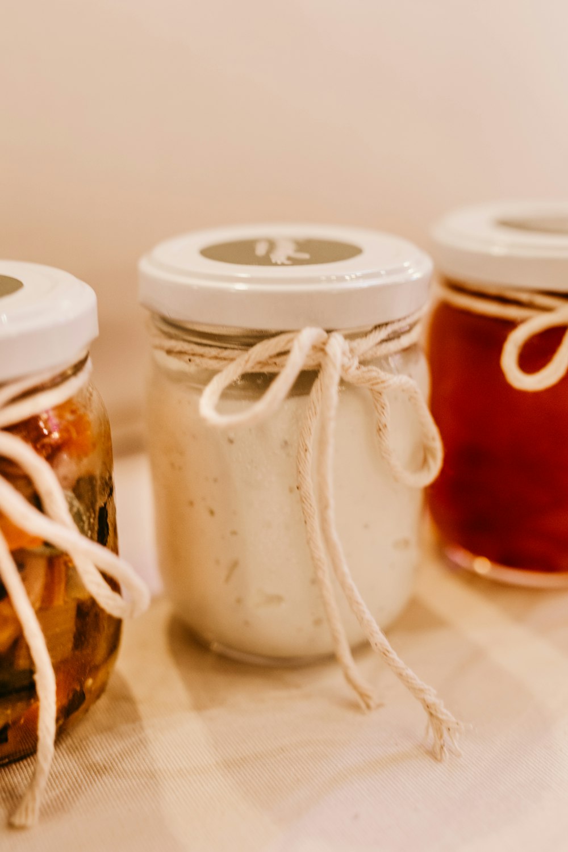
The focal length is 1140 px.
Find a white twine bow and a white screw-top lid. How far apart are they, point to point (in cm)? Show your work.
White twine bow: pixel (321, 485), depth: about 25.7 cm
White screw-top lid: pixel (284, 278), depth: about 25.2 cm
Difference across the image: about 4.7 cm
Depth difference = 25.7 - 25.2 = 0.5 cm
Total distance = sqrt(difference across the image^2 + depth difference^2) = sqrt(4.7^2 + 0.5^2) = 4.7 cm
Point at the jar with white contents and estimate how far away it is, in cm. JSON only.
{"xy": [289, 436], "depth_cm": 26.1}
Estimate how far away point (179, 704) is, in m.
0.274
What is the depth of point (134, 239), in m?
0.320
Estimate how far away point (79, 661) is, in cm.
25.5
